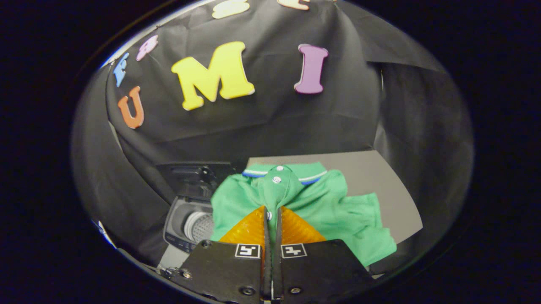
deeper of the perforated silver drum located at (200, 226) and the small dark top-loading washing machine located at (177, 226): the perforated silver drum
estimated depth of the spot at pixel (183, 118): 22.4 inches
range to the spot at pixel (196, 82): 17.7 inches
depth of the spot at pixel (305, 86): 20.7 inches
